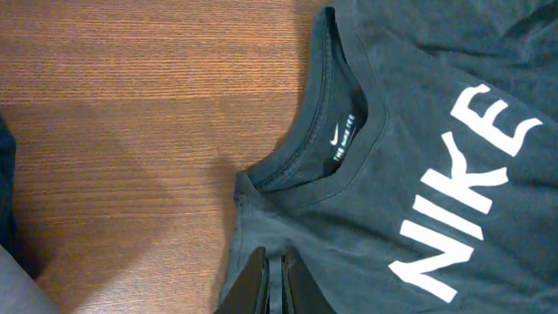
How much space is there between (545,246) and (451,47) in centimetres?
23.5

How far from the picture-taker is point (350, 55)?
0.270 meters

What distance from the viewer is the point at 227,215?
270 mm

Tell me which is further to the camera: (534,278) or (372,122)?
(534,278)

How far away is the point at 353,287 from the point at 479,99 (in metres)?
0.222

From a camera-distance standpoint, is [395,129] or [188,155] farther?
[395,129]

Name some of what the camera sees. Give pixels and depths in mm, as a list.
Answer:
- collar (315,182): 276 mm

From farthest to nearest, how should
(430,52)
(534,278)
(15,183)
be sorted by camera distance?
(534,278)
(430,52)
(15,183)

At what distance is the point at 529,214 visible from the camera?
1.011ft

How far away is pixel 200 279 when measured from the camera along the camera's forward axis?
0.886ft

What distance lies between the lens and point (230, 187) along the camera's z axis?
26.8 cm

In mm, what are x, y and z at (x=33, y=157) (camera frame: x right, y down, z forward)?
(-205, 1, 244)

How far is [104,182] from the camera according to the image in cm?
25.3

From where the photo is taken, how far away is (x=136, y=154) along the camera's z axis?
0.255 m

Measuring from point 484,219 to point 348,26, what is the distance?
23.8 centimetres

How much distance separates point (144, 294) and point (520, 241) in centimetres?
38.0

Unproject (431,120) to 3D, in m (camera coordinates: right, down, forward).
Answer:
(0.148, -0.035, 0.287)

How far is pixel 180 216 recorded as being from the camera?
264mm
